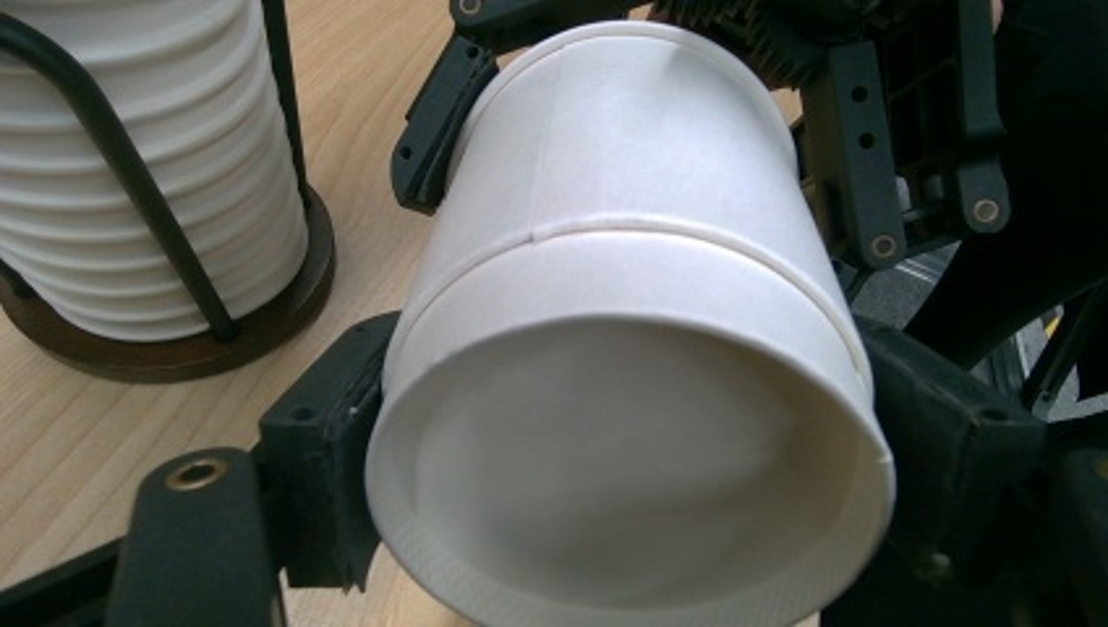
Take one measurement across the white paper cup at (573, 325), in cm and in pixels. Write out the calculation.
Real span ≈ 5.4 cm
Edges: (401, 325), (850, 325)
Span in pixels = 850 - 401 = 449 px
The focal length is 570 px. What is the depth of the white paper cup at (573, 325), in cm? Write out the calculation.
Depth = focal length * real span / span in pixels = 570 * 5.4 / 449 = 6.9 cm
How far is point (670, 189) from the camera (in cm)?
6.9
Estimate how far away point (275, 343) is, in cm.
20.6
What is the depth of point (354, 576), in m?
0.07
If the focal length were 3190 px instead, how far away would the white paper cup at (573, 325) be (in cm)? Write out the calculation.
Depth = focal length * real span / span in pixels = 3190 * 5.4 / 449 = 38.4 cm
